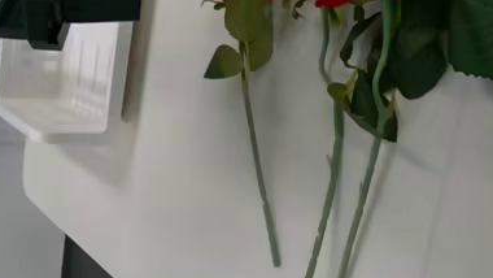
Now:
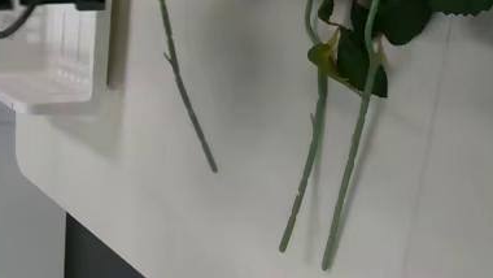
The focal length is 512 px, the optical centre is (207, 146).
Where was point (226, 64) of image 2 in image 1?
[242, 106]
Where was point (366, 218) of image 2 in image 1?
[376, 267]
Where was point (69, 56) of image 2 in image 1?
[85, 86]
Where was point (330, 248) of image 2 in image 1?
out of view
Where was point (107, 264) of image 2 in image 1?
out of view
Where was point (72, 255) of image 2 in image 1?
out of view
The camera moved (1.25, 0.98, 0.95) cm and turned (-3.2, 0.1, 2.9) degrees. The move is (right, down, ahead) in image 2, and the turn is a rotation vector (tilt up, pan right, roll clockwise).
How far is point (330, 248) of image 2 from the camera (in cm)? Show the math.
Same point in image 1: out of view, so can't triangulate
Estimated depth ≈ 40.6 cm
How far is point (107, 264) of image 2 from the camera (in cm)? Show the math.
Same point in image 1: out of view, so can't triangulate
Estimated depth ≈ 246.9 cm
